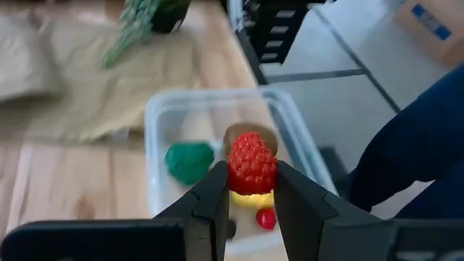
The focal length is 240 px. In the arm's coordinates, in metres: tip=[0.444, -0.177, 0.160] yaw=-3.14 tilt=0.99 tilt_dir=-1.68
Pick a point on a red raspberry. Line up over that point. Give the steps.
Red raspberry: at (252, 163)
Where the gripper would land: (255, 173)
Offset right in the picture ~ -0.004 m
Offset up in the picture ~ -0.002 m
Picture right, in the arm's axes = (cos(yaw), sin(yaw)) = (cos(-3.14), sin(-3.14)) = (-1.000, -0.002)
Picture up, in the arm's axes = (-sin(yaw), cos(yaw)) = (0.002, -1.000)
Move = offset right * picture right + offset up * picture up = -0.004 * (-1.000, -0.002) + (-0.002) * (0.002, -1.000) = (0.004, 0.002) m
Goal = tip + move = (0.444, -0.177) + (0.004, 0.002) = (0.448, -0.175) m
Distance to move = sqrt(0.004**2 + 0.002**2) = 0.004 m
Lined up to begin with (within 0.02 m)? 0.004 < 0.02, so yes
